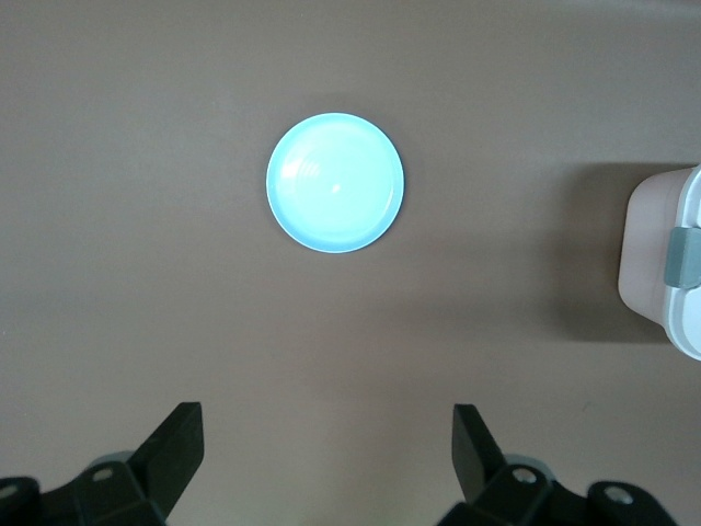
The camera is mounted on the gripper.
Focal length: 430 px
I'd like to know the width of the blue plate. (in inches)
=> Approx. 7.4 inches.
Between the blue plate and the box, which is further from where the shot was taken?
=> The blue plate.
